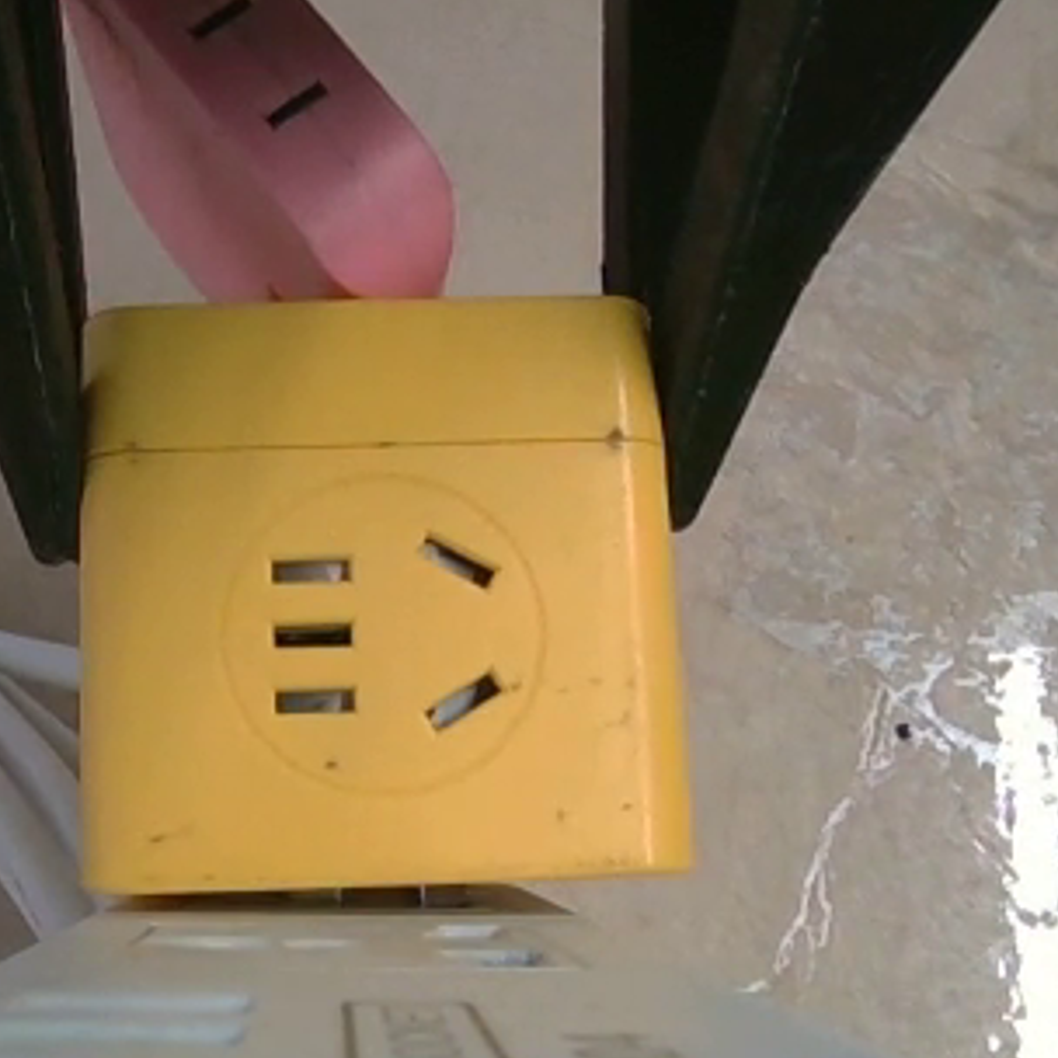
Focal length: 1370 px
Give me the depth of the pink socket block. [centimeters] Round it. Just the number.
14
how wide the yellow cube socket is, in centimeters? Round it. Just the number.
6
